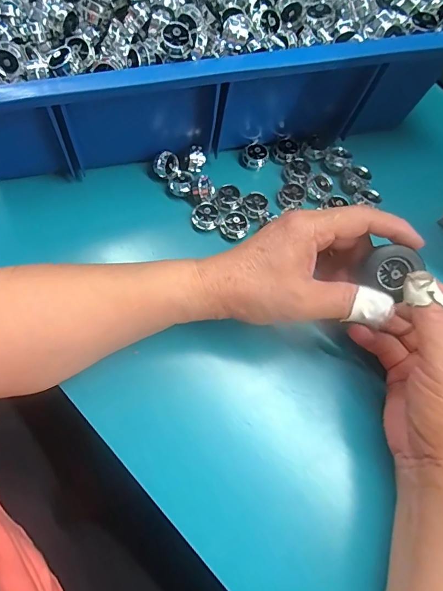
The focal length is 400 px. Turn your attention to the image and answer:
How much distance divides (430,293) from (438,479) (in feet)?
0.336

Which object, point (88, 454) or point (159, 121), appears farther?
point (88, 454)

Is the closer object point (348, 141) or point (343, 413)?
point (343, 413)

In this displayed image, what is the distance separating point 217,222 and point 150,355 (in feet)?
0.414

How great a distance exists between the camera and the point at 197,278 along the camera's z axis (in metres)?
0.265

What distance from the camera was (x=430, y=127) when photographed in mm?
434

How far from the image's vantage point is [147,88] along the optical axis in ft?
0.884

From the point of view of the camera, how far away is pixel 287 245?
25.5cm

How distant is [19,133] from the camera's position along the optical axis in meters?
0.281

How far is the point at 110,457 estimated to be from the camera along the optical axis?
1.487 feet

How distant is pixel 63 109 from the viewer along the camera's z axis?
26.3cm

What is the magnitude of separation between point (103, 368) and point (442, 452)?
8.46 inches

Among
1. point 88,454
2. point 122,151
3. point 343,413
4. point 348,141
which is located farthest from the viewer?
point 88,454

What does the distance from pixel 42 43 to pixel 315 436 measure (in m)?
0.371

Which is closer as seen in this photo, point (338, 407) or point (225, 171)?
point (338, 407)

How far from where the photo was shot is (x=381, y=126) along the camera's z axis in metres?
0.413

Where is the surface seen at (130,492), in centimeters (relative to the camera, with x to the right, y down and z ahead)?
(-10.2, 21.1, 44.6)

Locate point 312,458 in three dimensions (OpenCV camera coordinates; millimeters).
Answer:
(60, 111, 300)

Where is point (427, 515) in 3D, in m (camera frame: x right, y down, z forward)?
(0.110, 0.118, 0.248)

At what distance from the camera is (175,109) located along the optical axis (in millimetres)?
334

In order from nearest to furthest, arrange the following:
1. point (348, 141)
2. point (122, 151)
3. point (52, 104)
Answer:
point (52, 104)
point (122, 151)
point (348, 141)

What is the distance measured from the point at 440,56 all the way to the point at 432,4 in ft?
0.162

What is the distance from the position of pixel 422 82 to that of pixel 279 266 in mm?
253
